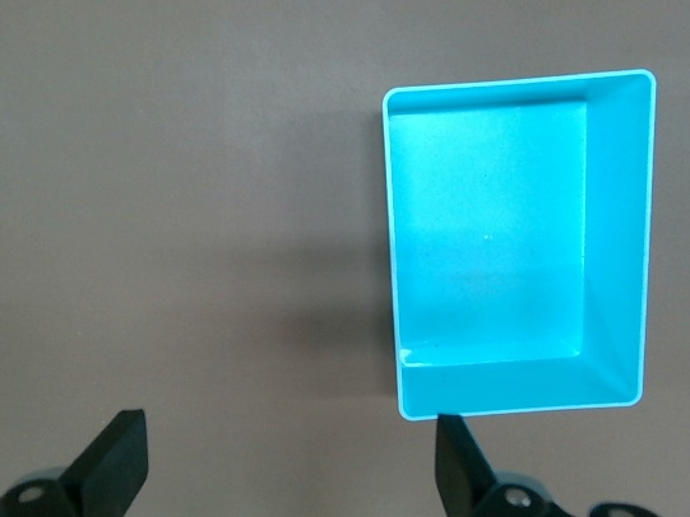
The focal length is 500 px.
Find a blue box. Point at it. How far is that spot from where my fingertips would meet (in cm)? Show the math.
Where the fingertips would meet: at (295, 425), depth: about 16.4 cm
Blue box: at (519, 180), depth: about 54.4 cm
Forward = object depth - fingertip depth = 54.4 - 16.4 = 38.0 cm
Right of the fingertips: about 22.2 cm
Down from the fingertips: about -13.3 cm
Straight-line distance = sqrt(forward^2 + right^2 + down^2) = sqrt(38.0^2 + 22.2^2 + (-13.3)^2) = 46.0 cm
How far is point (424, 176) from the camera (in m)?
0.545
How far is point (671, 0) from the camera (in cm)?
51.0
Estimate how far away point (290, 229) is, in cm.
55.6
